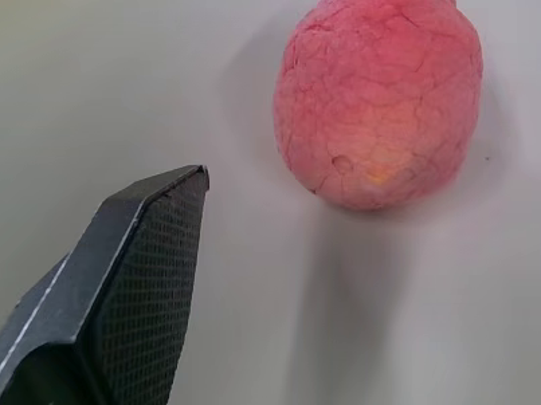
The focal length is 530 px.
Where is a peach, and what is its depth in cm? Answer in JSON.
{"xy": [380, 85], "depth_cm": 12.9}
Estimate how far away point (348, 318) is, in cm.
13.1
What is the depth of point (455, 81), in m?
0.135
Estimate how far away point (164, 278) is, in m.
0.077
